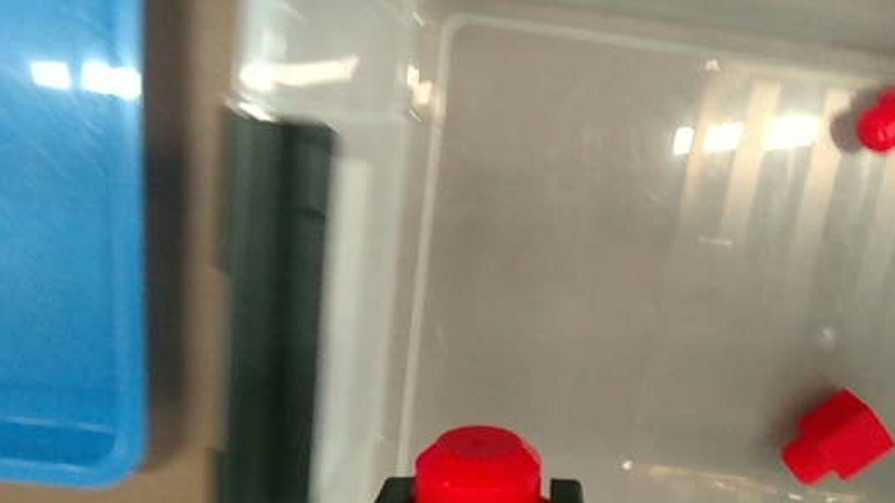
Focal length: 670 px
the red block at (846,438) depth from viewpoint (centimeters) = 37.8
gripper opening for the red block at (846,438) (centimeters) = 5.7
